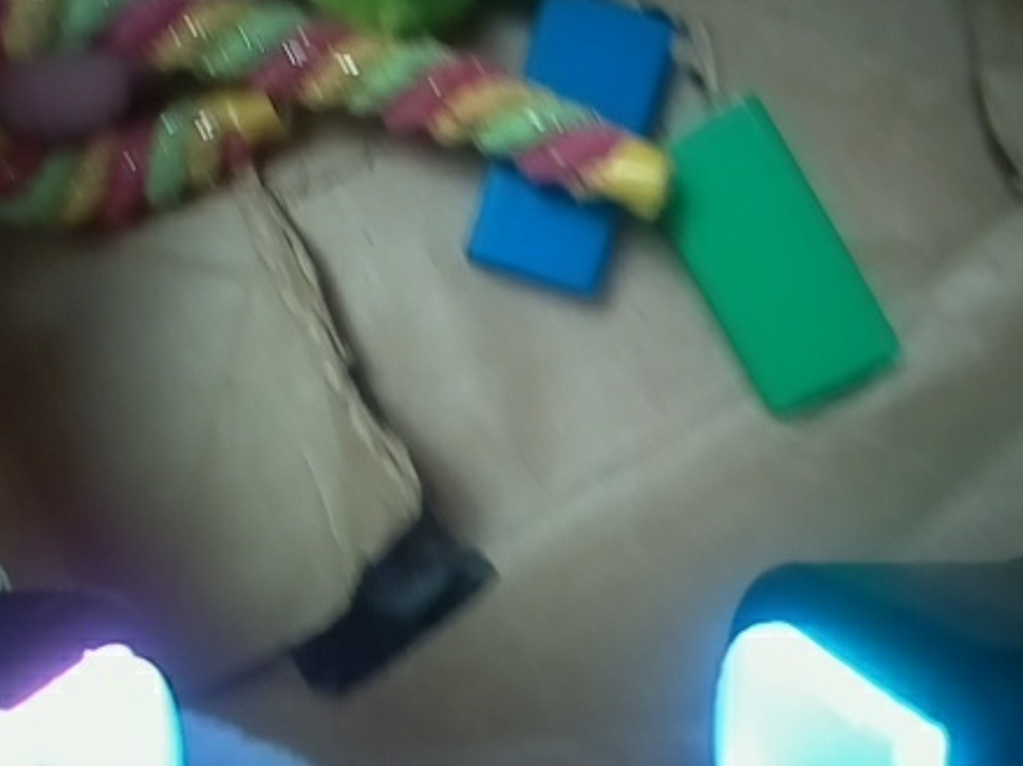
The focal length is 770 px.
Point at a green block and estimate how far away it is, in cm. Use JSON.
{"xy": [750, 230], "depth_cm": 16.5}
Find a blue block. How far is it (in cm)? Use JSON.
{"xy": [601, 54], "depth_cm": 17.2}
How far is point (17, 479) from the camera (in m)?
0.195
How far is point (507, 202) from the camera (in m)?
0.173
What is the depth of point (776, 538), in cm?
16.8
